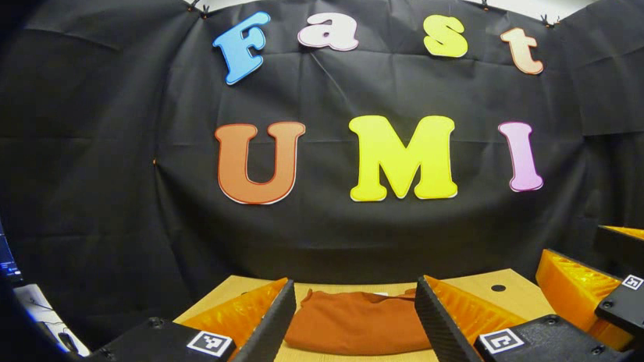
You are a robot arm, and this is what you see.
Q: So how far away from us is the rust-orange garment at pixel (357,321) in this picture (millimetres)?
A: Around 433 millimeters
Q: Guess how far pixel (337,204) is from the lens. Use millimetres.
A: Around 649 millimeters
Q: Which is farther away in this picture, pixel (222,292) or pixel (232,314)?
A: Pixel (222,292)
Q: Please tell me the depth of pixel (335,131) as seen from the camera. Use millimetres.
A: Around 653 millimeters
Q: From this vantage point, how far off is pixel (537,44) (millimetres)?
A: Around 530 millimeters
